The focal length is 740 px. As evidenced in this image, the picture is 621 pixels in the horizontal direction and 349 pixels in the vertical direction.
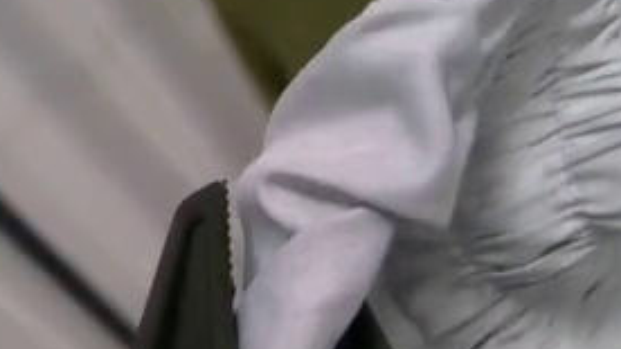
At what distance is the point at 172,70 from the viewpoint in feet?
3.700

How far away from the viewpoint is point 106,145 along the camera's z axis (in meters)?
1.149

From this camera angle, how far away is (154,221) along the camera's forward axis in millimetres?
1242

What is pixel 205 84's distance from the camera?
3.809ft

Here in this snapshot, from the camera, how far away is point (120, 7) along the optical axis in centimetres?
105.2

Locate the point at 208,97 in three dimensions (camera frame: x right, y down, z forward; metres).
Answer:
(-0.167, -0.122, 1.171)

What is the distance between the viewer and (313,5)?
616mm

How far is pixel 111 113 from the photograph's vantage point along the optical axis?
112.8cm

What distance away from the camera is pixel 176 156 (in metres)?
1.216

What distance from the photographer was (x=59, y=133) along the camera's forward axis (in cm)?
110.5
